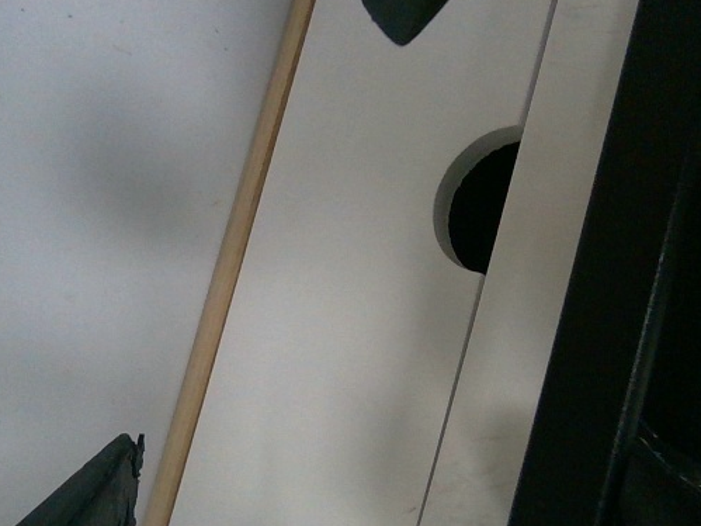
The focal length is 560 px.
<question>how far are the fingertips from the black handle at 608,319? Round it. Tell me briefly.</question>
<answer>Looks like 5 centimeters.</answer>
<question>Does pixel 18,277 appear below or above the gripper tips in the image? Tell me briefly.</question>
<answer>Pixel 18,277 appears above the gripper tips in the image.</answer>
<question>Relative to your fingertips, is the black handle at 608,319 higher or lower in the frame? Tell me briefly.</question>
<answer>The black handle at 608,319 is higher in the frame.</answer>
